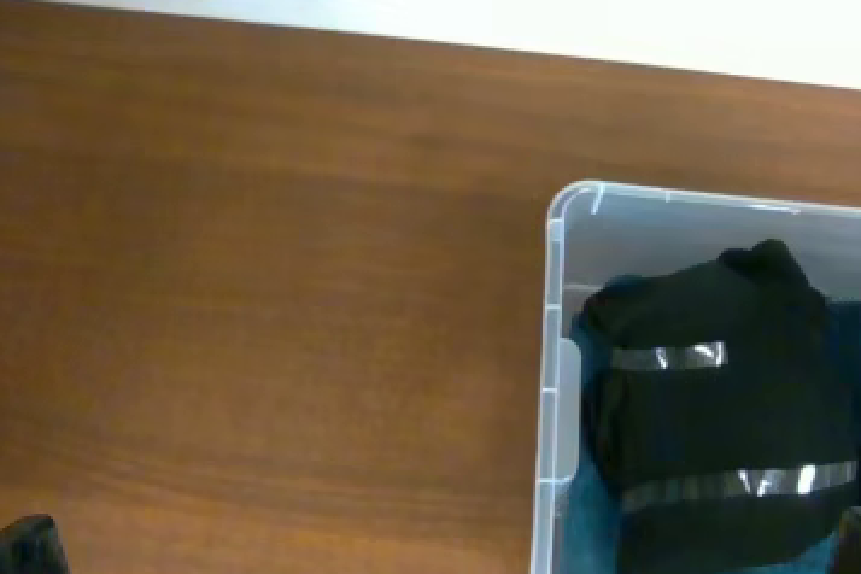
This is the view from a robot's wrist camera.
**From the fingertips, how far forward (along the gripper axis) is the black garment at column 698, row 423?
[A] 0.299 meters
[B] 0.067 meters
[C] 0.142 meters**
[A]

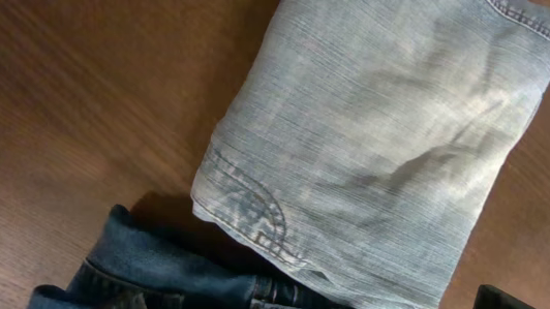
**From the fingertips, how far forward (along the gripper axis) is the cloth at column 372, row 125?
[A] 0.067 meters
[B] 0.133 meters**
[B]

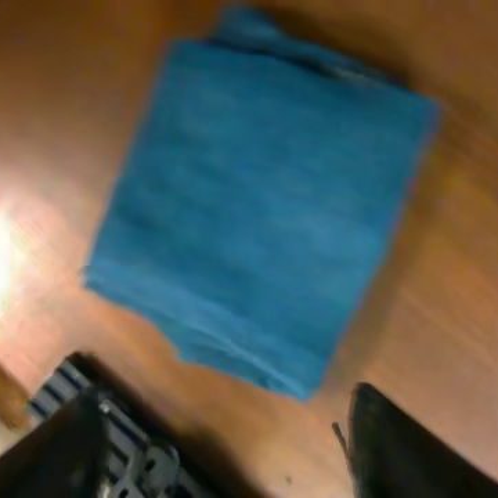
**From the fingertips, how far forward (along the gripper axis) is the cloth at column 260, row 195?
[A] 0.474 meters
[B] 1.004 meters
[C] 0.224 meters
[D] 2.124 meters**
[C]

